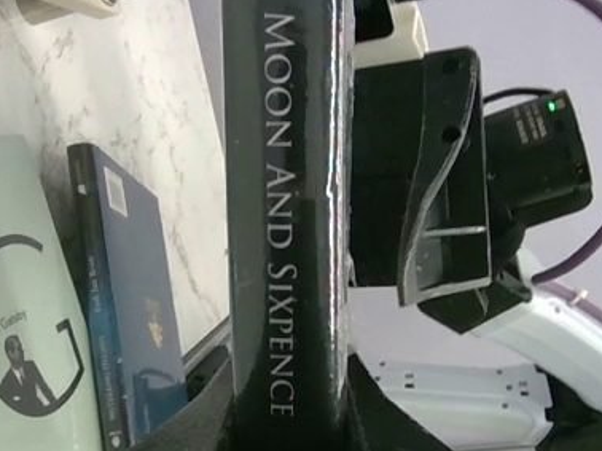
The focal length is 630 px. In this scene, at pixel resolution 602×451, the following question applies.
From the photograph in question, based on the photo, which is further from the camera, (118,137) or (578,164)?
(118,137)

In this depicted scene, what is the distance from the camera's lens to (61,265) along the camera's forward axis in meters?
0.40

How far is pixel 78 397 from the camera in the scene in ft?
1.25

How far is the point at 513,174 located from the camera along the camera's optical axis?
0.34 meters

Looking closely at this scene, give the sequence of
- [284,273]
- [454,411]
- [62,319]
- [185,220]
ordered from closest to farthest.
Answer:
[284,273] < [62,319] < [454,411] < [185,220]

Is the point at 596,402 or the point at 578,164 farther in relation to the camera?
the point at 596,402

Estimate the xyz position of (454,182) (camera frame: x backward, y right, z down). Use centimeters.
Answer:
(-27.1, 6.6, -1.8)

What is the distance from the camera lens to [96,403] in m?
0.40

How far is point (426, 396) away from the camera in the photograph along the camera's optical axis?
53.9 cm

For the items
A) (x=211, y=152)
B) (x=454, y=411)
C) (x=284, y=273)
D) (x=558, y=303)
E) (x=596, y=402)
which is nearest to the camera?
(x=284, y=273)

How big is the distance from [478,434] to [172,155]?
415 millimetres

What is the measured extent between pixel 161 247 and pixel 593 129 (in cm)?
54.0

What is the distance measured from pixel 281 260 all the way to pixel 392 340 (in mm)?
813

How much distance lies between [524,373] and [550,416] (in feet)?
0.14

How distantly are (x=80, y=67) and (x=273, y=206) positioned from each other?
0.49 metres

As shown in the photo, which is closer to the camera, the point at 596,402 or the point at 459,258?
the point at 459,258

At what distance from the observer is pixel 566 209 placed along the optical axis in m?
0.35

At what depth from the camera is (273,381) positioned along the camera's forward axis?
93 millimetres

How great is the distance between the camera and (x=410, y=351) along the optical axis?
2.867 feet

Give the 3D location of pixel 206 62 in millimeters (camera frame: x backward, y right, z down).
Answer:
(-833, -124, -210)

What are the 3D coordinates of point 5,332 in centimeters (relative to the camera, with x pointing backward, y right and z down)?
(-32.7, -15.8, 5.7)

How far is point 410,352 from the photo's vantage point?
874 millimetres

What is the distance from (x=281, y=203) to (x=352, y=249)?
8.20 inches
